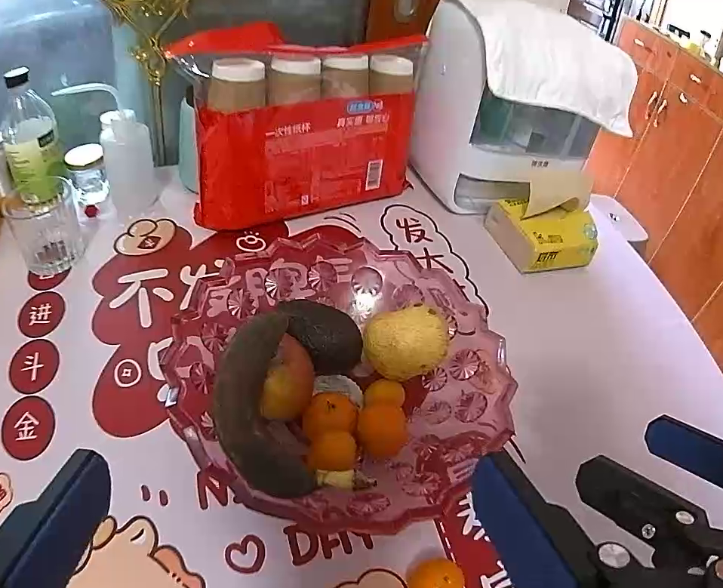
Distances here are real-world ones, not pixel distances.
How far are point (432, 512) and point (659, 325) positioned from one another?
50.0 centimetres

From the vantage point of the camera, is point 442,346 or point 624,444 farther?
point 624,444

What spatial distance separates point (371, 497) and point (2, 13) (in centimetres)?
69.3

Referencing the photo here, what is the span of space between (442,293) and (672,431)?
0.908ft

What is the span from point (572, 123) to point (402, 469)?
52.3 centimetres

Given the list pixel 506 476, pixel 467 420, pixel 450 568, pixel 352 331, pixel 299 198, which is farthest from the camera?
pixel 299 198

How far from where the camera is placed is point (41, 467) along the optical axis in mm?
290

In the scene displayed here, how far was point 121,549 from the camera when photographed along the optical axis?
10.50 inches

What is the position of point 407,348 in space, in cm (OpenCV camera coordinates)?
(3.7, 4.2, 36.2)

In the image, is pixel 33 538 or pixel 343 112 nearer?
pixel 33 538

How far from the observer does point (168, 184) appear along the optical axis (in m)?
0.58

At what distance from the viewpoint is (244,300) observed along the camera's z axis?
0.40 meters

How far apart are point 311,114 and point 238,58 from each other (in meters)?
0.10

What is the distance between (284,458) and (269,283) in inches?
7.39

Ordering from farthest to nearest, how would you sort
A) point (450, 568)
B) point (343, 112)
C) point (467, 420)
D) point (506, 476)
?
point (343, 112), point (467, 420), point (450, 568), point (506, 476)

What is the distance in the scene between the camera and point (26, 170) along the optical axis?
43.9cm

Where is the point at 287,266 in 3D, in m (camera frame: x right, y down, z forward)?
(-0.069, -0.026, 0.427)

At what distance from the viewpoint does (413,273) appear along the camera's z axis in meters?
0.44

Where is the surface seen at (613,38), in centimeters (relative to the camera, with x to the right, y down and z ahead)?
(154.6, -150.2, 213.8)

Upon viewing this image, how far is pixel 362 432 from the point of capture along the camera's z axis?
13.28 inches

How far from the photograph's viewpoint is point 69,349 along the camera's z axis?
374 millimetres

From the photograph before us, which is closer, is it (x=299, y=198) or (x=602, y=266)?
(x=299, y=198)

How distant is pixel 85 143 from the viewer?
51.5 centimetres
